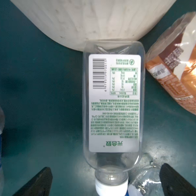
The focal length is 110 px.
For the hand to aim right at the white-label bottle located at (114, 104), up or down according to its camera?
up

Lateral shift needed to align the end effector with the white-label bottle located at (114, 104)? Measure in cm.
right 1.2 centimetres

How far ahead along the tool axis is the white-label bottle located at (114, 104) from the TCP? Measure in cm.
3.8 centimetres

